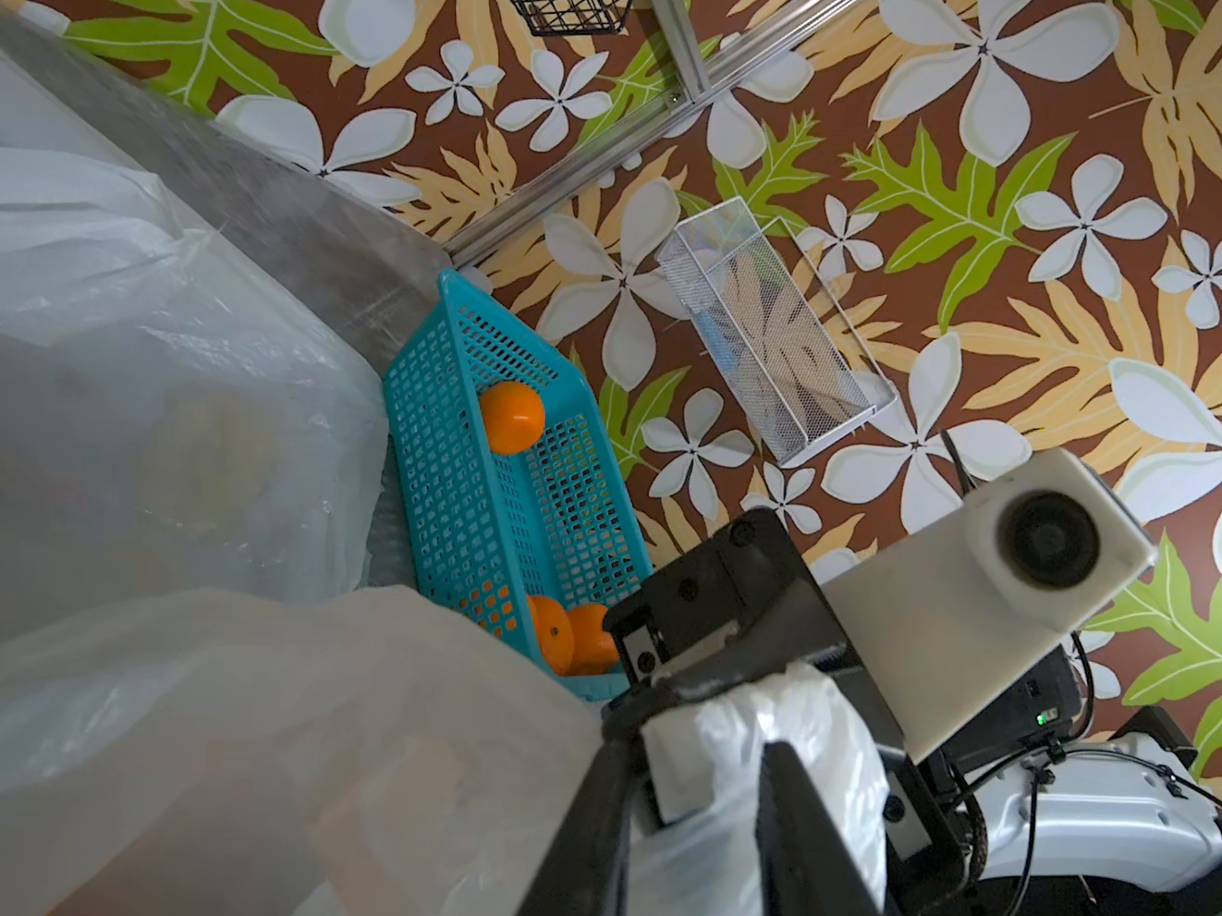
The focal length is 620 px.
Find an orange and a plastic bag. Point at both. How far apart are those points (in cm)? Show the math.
Orange: at (514, 418), depth ≈ 63.7 cm
Plastic bag: at (95, 425), depth ≈ 31.5 cm
Difference in the image plane ≈ 12.1 cm
Depth difference = 63.7 - 31.5 = 32.2 cm
Straight-line distance = √(difference in the image plane² + depth difference²) = √(12.1² + 32.2²) = 34.4 cm
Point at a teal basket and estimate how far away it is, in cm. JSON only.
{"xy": [502, 525], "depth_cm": 42.4}
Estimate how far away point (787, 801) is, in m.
0.080
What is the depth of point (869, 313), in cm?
74.7
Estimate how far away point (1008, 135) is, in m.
0.723
